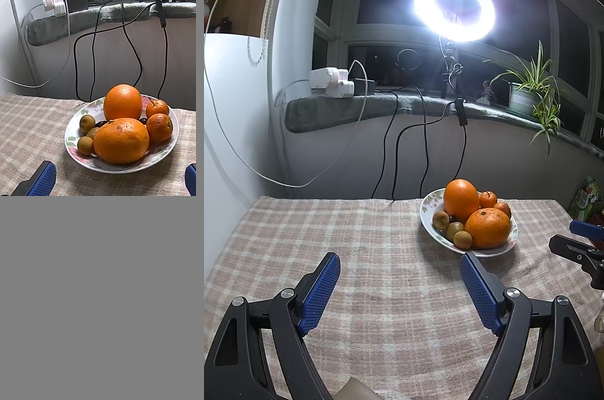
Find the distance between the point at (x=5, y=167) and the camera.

It's roughly 278 mm from the lens.

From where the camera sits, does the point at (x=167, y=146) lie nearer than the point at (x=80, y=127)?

Yes.

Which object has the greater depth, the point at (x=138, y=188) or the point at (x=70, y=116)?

The point at (x=70, y=116) is further.

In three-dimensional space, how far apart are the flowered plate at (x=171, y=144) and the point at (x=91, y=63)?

Close to 359 mm.

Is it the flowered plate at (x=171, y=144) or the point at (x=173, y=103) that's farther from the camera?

The point at (x=173, y=103) is further away.

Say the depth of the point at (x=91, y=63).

Somewhere near 512 mm.

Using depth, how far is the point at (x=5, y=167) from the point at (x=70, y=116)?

About 173 mm.

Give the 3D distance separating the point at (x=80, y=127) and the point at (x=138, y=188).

Roughly 135 mm.

